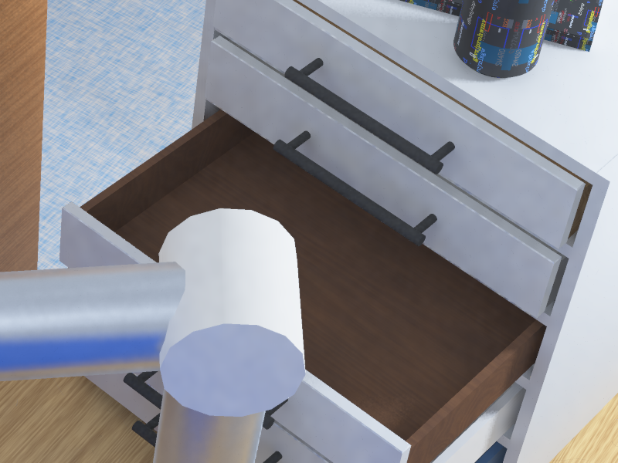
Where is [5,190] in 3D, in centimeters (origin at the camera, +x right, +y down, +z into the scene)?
(-36.5, -5.0, 231.4)

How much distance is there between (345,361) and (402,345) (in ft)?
0.185

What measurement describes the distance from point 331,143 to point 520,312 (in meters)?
0.238

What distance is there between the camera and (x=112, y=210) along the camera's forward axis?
1.737 metres

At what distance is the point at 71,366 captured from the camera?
1.346 meters

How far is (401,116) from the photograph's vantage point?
161.9cm

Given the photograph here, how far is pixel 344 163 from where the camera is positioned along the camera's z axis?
169.9 cm

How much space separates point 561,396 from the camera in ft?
5.821

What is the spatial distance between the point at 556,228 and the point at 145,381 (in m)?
0.423

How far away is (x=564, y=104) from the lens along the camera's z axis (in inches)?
62.06

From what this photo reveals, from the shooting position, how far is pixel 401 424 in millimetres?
1647

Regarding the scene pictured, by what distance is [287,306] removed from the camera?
1.347 meters

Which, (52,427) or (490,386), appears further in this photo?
(52,427)

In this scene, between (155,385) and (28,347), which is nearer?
(28,347)

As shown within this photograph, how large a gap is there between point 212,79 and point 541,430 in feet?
1.459

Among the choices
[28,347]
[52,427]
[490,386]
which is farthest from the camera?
[52,427]

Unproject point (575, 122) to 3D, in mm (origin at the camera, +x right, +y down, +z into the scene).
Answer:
(216, -89, 1562)

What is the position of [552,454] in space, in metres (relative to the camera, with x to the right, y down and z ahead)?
(0.237, 0.218, 1.874)

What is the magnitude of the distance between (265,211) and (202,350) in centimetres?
49.1

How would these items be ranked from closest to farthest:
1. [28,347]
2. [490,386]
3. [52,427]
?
1. [28,347]
2. [490,386]
3. [52,427]

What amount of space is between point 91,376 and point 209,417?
1.528 ft

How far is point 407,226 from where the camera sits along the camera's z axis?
1639mm
